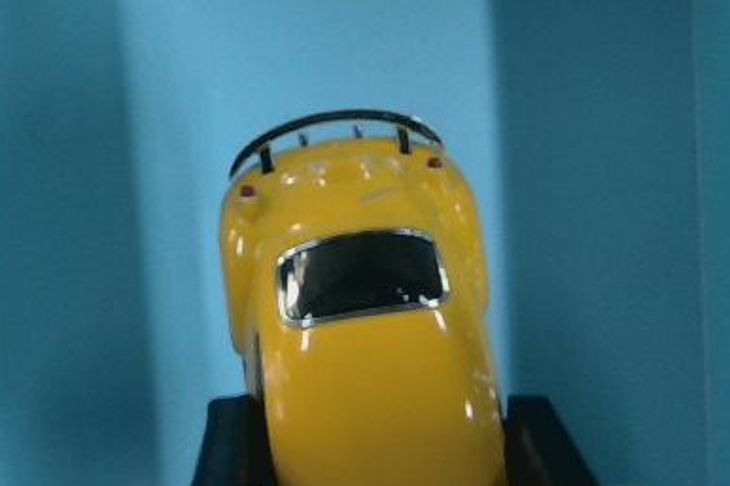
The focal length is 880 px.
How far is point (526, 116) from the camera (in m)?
0.25
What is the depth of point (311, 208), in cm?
14.7
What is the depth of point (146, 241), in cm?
23.6
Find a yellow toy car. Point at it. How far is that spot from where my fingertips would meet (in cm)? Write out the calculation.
Where the fingertips would meet: pixel (378, 449), depth ≈ 16.0 cm
Yellow toy car: pixel (354, 265), depth ≈ 13.9 cm
Forward = object depth − fingertip depth = 13.9 − 16.0 = -2.1 cm
Right of the fingertips ≈ -0.5 cm
Down from the fingertips ≈ -3.7 cm
Straight-line distance = √(forward² + right² + down²) = √((-2.1)² + (-0.5)² + (-3.7)²) = 4.3 cm
